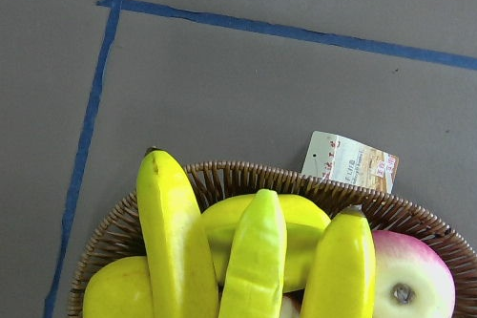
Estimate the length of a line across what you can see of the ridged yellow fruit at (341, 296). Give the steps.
True size ≈ 3.8 cm
Endpoints: (304, 292), (373, 300)
Apparent size = √((373 − 304)² + (300 − 292)²) = 69 px
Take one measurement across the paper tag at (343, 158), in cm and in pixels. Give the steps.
True size ≈ 7.2 cm
Endpoints: (307, 151), (395, 170)
Apparent size = √((395 − 307)² + (170 − 151)²) = 90 px
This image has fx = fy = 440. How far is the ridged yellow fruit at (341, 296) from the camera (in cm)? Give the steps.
Depth = focal length × true size / apparent size = 440 × 3.8 / 69 = 24.2 cm
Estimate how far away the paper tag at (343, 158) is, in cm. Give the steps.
Depth = focal length × true size / apparent size = 440 × 7.2 / 90 = 35.2 cm
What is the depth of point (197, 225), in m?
0.280
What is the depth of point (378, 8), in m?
0.370
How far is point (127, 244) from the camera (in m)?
0.340
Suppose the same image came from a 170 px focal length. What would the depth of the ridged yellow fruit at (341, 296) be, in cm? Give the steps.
Depth = focal length × true size / apparent size = 170 × 3.8 / 69 = 9.4 cm
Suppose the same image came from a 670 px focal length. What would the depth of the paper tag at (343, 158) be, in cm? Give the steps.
Depth = focal length × true size / apparent size = 670 × 7.2 / 90 = 53.6 cm
